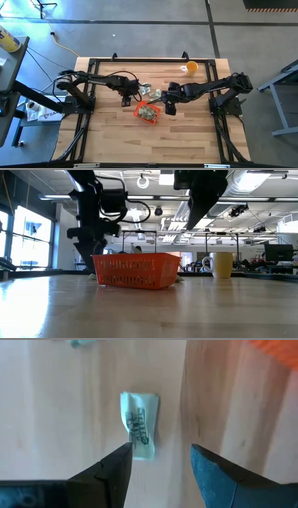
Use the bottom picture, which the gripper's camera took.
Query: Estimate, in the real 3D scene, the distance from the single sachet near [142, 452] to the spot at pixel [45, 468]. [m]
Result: About 0.106 m
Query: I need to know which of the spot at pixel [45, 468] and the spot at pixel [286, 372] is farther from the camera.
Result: The spot at pixel [45, 468]
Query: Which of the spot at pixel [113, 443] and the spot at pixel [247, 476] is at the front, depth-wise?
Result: The spot at pixel [247, 476]
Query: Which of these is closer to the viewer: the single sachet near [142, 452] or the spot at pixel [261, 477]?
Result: The spot at pixel [261, 477]
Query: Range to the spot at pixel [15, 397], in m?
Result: About 0.143 m
